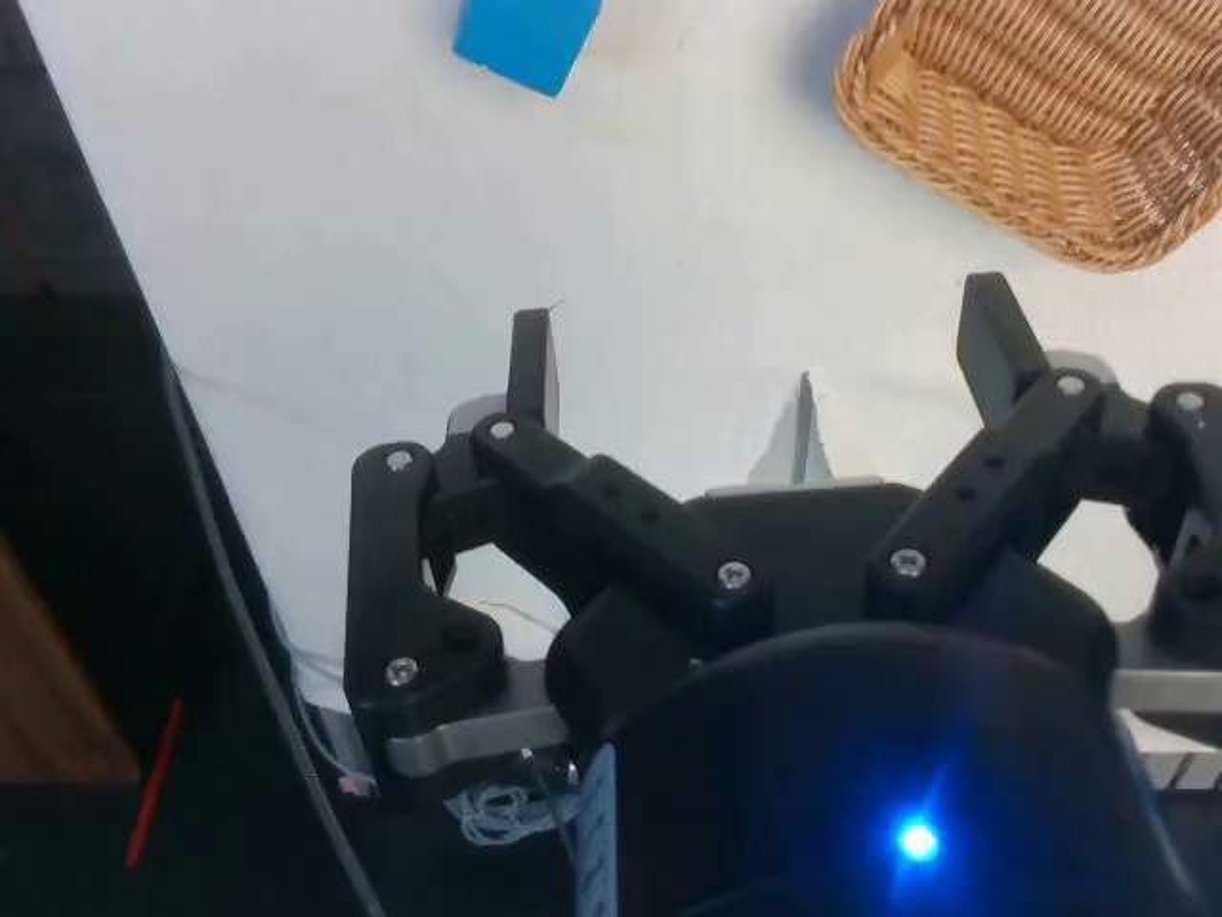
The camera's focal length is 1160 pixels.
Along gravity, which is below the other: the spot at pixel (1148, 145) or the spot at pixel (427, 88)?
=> The spot at pixel (427, 88)
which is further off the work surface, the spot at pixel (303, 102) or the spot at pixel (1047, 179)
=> The spot at pixel (1047, 179)
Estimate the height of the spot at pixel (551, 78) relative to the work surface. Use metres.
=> About 0.051 meters
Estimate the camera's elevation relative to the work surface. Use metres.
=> About 0.528 meters
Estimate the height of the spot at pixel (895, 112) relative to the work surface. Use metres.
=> About 0.053 meters
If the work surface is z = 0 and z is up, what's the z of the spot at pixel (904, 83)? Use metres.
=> About 0.033 meters
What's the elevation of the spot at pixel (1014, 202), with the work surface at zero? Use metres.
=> About 0.060 meters
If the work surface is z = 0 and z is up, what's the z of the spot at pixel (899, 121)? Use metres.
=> About 0.056 meters
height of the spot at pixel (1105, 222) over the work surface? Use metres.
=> About 0.048 meters
